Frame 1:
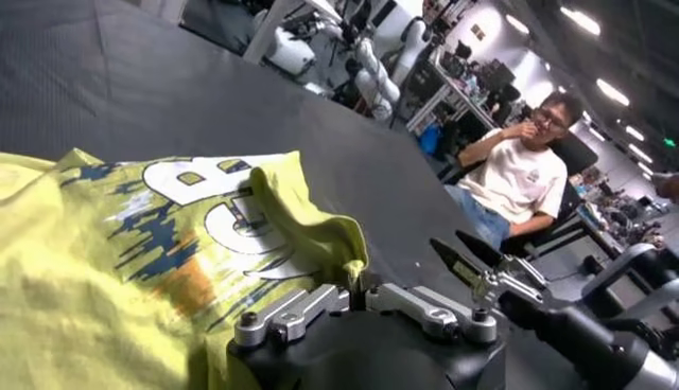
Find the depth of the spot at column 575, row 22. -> 498 centimeters
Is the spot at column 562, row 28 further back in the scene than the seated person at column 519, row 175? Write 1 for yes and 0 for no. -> 1
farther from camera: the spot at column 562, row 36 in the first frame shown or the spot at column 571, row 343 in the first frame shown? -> The spot at column 562, row 36 in the first frame shown
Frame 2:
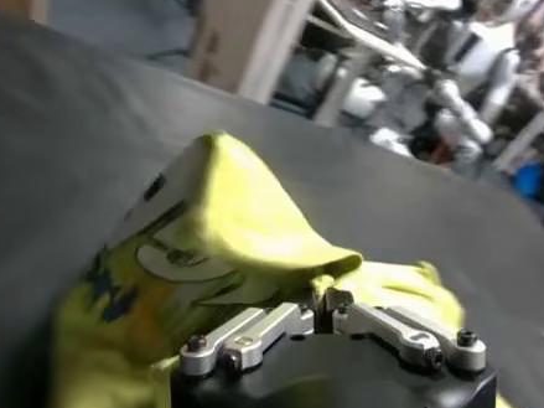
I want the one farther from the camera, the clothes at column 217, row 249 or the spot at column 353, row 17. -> The spot at column 353, row 17
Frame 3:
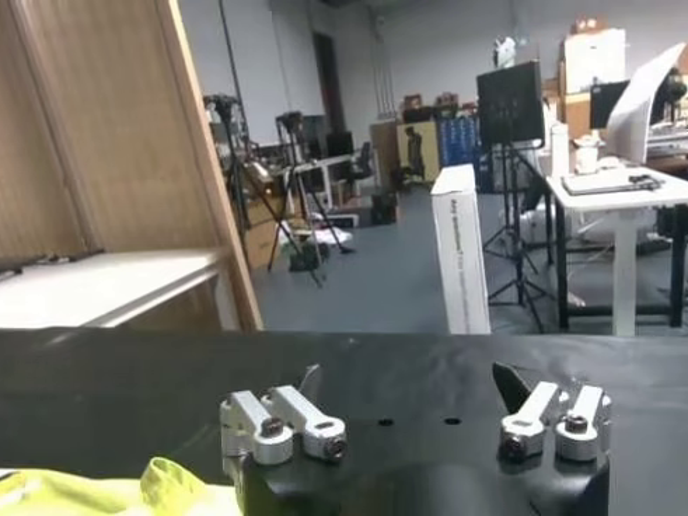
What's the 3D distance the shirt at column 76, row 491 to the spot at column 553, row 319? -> 223 centimeters
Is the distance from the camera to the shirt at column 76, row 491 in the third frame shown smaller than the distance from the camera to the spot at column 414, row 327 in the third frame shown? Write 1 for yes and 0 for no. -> 1
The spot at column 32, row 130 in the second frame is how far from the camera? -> 39 centimeters
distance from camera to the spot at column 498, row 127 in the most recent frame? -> 209 centimeters
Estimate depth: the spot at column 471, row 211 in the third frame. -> 116 centimeters
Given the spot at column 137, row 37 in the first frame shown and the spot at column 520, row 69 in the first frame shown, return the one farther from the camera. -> The spot at column 520, row 69 in the first frame shown
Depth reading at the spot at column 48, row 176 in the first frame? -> 22 centimeters
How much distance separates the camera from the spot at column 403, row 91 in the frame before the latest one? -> 430 centimeters
